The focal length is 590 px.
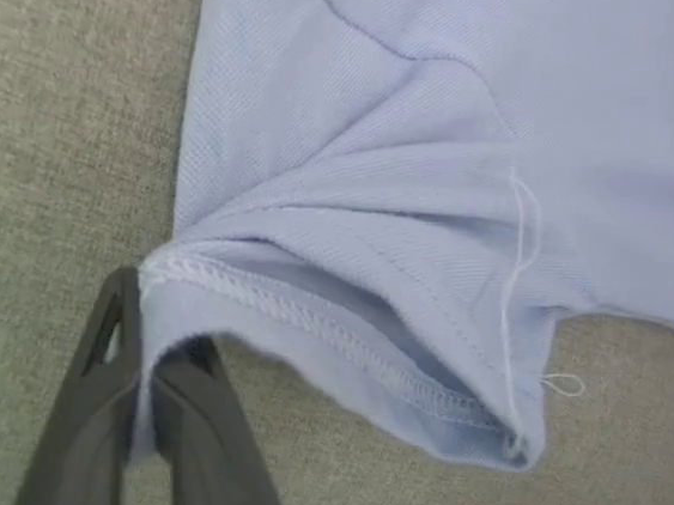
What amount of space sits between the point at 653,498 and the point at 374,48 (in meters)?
0.241

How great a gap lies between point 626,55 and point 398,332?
157 millimetres

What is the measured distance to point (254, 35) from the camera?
128 millimetres

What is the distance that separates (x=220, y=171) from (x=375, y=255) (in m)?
0.042

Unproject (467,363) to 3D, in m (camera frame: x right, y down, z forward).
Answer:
(0.030, 0.027, 0.162)

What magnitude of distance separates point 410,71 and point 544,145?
0.061 m

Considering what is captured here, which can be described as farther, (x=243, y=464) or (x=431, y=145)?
(x=431, y=145)

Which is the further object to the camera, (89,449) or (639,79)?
(639,79)

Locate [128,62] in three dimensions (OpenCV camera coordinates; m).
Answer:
(-0.043, -0.040, 0.116)

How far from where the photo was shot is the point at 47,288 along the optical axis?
0.109m

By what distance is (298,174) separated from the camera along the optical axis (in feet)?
0.444

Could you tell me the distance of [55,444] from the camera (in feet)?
0.207

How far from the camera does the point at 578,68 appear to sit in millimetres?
220

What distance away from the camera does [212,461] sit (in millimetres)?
67

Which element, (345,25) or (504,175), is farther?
(504,175)

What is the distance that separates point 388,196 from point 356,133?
1.7 centimetres

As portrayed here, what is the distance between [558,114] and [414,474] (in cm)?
12.2

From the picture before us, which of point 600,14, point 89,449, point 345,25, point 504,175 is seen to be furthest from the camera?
point 600,14

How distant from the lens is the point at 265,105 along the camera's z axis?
0.431 ft

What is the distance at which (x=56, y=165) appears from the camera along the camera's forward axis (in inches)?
4.24

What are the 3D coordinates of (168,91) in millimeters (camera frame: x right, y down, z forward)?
(-36, -35, 122)

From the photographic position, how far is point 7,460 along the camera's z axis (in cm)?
10.9

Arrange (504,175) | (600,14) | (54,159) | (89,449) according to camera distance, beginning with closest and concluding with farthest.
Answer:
(89,449) → (54,159) → (504,175) → (600,14)
